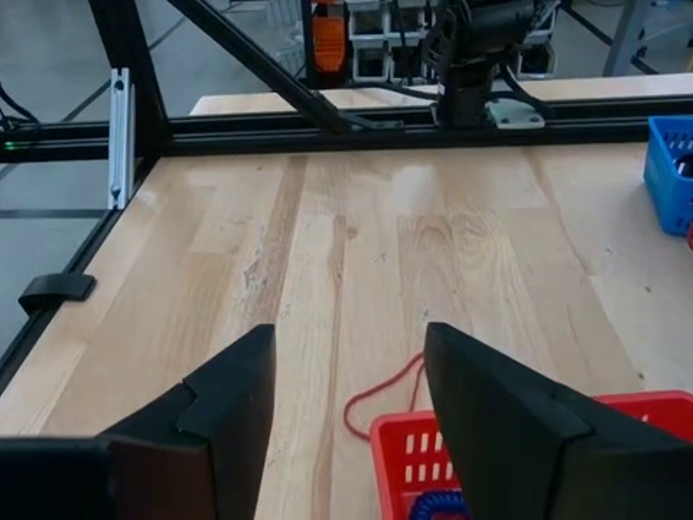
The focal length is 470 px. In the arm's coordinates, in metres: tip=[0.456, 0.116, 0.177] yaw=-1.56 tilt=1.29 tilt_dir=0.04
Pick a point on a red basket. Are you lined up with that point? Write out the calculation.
Red basket: pixel (406, 439)
Going straight down, the gripper lands: below the picture
Gap right in the picture: about 0.025 m
Gap up in the picture: about 0.053 m
Picture right, in the arm's axes = (cos(yaw), sin(yaw)) = (cos(-1.56), sin(-1.56)) = (0.011, -1.000)
Picture up, in the arm's axes = (-sin(yaw), cos(yaw)) = (1.000, 0.011)
Move = gap right * picture right + gap up * picture up = 0.025 * (0.011, -1.000) + 0.053 * (1.000, 0.011) = (0.053, -0.024) m
Target = tip + move = (0.456, 0.116) + (0.053, -0.024) = (0.509, 0.092) m
Length of the move = sqrt(0.053^2 + (-0.024)^2) = 0.058 m
Lined up (within 0.02 m)? 0.058 >= 0.02, so no
